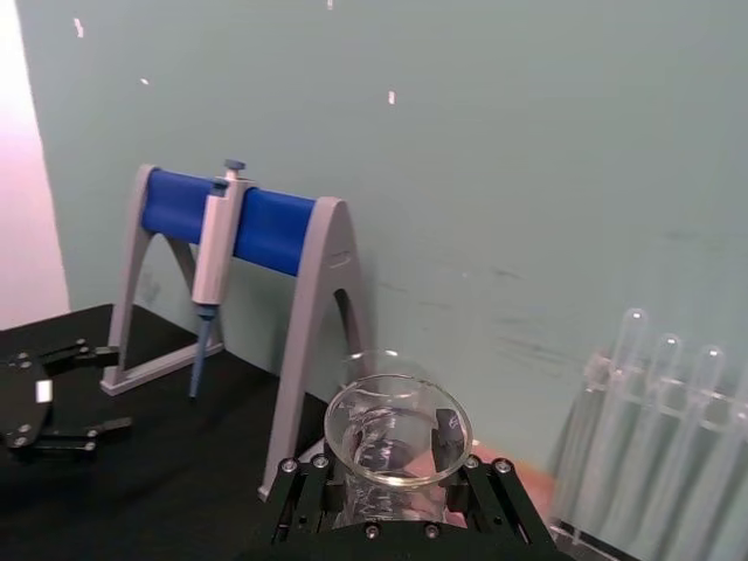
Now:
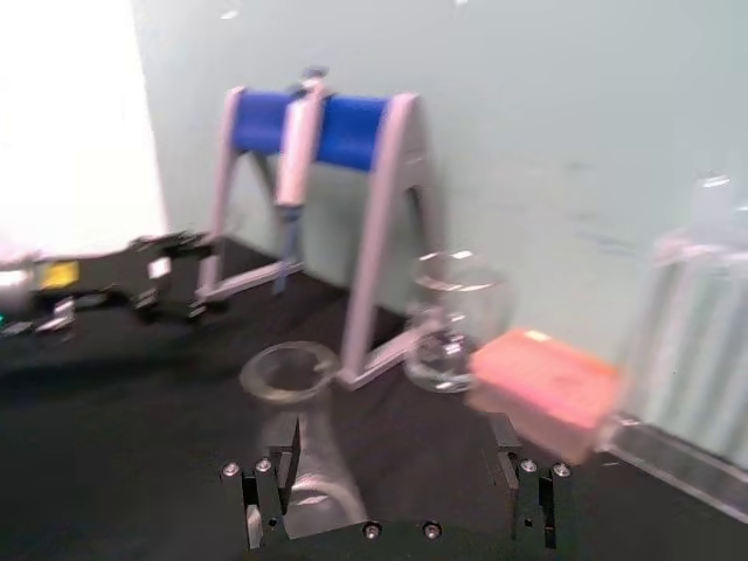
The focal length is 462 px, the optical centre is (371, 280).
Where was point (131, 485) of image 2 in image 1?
out of view
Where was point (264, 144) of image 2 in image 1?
[179, 231]
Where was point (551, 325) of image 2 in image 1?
[482, 427]
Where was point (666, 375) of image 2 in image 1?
[597, 484]
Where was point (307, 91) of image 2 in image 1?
[225, 186]
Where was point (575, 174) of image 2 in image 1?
[502, 281]
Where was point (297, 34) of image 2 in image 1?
[218, 112]
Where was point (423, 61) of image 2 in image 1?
[349, 155]
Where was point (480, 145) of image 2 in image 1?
[408, 243]
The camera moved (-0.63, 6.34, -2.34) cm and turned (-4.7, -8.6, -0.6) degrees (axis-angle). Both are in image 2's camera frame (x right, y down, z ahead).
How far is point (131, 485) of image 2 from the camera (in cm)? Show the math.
In image 1: out of view, so can't triangulate
Depth by eye ~ 34.6 cm
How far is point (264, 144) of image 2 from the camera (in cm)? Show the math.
In image 1: (179, 231)
Lens distortion: small
Corrected for the turn = (179, 231) rotated by (4.7, 8.6, 0.6) degrees = (255, 194)
Parallax in y = 194 - 144 = 50 px
Pixels from centre = 194 - 280 = -86 px
Depth = (focal length * move down - pixels from centre * move ahead) / parallax = (462 * 6.34 - (-86) * (-2.34)) / 50 = (2929.08 - 201.24) / 50 = 2727.84 / 50 = 54.6 cm
